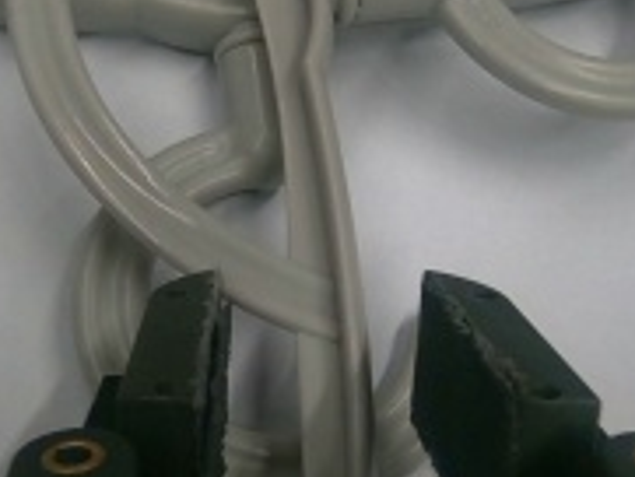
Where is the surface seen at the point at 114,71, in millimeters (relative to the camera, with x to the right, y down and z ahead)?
(-39, -32, 146)

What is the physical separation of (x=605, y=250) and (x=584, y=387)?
7.6cm

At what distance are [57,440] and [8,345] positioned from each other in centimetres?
5.6

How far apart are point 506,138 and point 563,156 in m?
0.011

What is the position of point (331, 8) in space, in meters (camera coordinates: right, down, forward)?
(0.002, -0.041, 0.139)

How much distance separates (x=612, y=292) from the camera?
5.56 inches

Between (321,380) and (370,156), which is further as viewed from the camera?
(370,156)

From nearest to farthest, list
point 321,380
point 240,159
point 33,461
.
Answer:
point 33,461 < point 321,380 < point 240,159

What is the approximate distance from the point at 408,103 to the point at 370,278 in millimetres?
40

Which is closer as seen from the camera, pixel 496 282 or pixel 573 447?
pixel 573 447

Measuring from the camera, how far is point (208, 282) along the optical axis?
0.092 m

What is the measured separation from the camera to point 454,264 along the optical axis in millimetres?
138

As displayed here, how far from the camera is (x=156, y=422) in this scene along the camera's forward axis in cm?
7.0

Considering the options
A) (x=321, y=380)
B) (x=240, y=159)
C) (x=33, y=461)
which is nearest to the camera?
(x=33, y=461)

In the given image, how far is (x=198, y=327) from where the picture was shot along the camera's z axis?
0.082 m

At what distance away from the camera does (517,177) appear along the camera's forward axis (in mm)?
150

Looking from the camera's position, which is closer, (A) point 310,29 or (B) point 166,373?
(B) point 166,373

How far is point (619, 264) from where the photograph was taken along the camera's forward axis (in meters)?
0.144

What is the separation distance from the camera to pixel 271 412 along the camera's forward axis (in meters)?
0.120

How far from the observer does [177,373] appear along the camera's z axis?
74mm

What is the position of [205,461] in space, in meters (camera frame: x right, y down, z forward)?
(-0.011, 0.022, 0.075)
